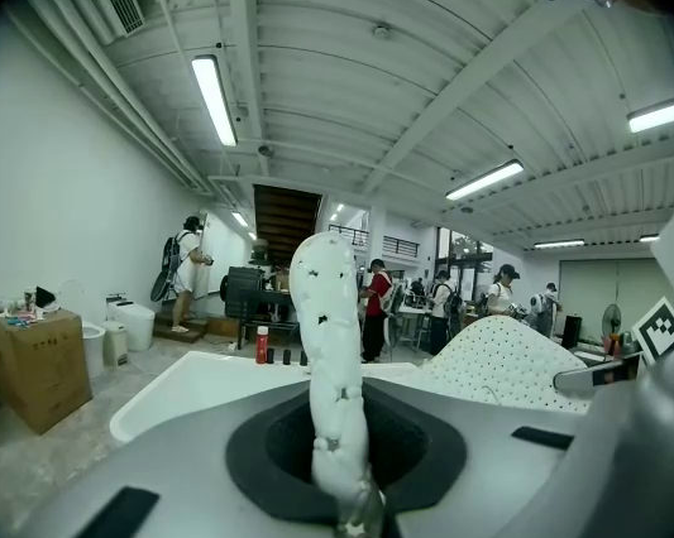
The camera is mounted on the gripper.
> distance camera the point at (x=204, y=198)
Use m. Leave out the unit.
3.648
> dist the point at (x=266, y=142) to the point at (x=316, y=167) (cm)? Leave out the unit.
100.6
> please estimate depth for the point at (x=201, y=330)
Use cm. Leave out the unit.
235.5
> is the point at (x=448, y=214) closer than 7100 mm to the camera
yes
